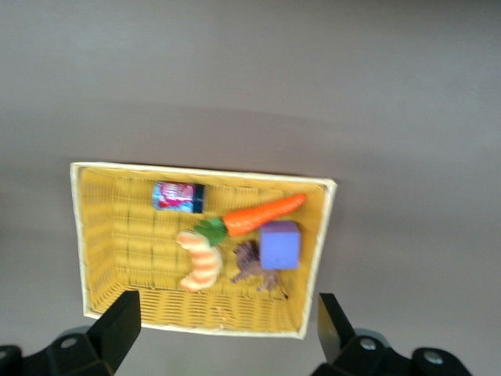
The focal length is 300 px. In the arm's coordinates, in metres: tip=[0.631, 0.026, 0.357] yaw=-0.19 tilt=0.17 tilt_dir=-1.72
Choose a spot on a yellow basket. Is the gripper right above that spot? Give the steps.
Yellow basket: pixel (129, 251)
Going straight down, the gripper lands at: (241, 174)
Offset right in the picture ~ -0.209 m
Offset up in the picture ~ -0.154 m
Picture right, in the arm's axes = (cos(yaw), sin(yaw)) = (cos(-0.19), sin(-0.19)) = (0.982, -0.189)
Picture up, in the arm's axes = (-sin(yaw), cos(yaw)) = (0.189, 0.982)
Move = offset right * picture right + offset up * picture up = -0.209 * (0.982, -0.189) + (-0.154) * (0.189, 0.982) = (-0.234, -0.112) m
Target = tip + move = (0.631, 0.026) + (-0.234, -0.112) = (0.397, -0.086) m
Distance to move = sqrt((-0.234)**2 + (-0.112)**2) = 0.259 m
Lined up (within 0.02 m)? 0.259 >= 0.02, so no
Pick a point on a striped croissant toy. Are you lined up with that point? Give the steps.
Striped croissant toy: pixel (206, 256)
Going straight down, the gripper lands at: (241, 174)
Offset right in the picture ~ -0.064 m
Offset up in the picture ~ -0.149 m
Picture right, in the arm's axes = (cos(yaw), sin(yaw)) = (cos(-0.19), sin(-0.19)) = (0.982, -0.189)
Picture up, in the arm's axes = (-sin(yaw), cos(yaw)) = (0.189, 0.982)
Move = offset right * picture right + offset up * picture up = -0.064 * (0.982, -0.189) + (-0.149) * (0.189, 0.982) = (-0.091, -0.134) m
Target = tip + move = (0.631, 0.026) + (-0.091, -0.134) = (0.540, -0.108) m
Distance to move = sqrt((-0.091)**2 + (-0.134)**2) = 0.162 m
Lined up (within 0.02 m)? 0.162 >= 0.02, so no
